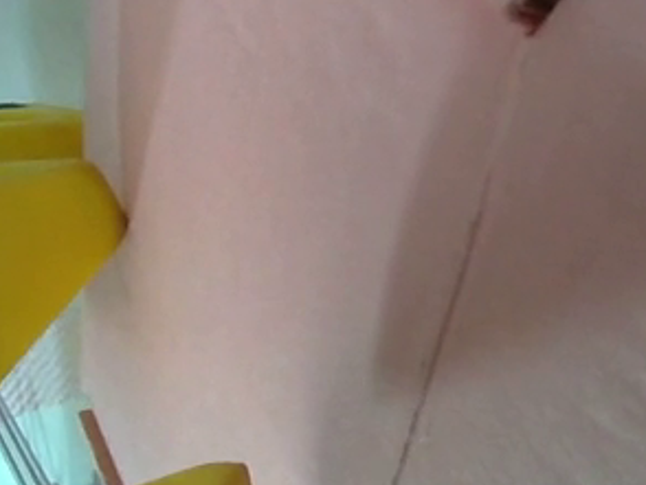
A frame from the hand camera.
Is pixel [636, 200] less than 1.4 inches away from where the picture was taken? Reply YES or NO.
NO
What depth would a depth sensor at the camera report for pixel [117, 172]? [inches] Leave out the unit.
5.9
How far into the scene is pixel [58, 227], counting from the camera? [inches] Leave out the unit.
5.6
Which is nearer to us in this shot, pixel [594, 339] or pixel [313, 310]?
pixel [594, 339]
What distance is pixel [196, 352] from the camera at? [inches] Leave out the unit.
5.4
What's the distance to pixel [363, 62] from the camera position? [inches] Leave out the unit.
3.4
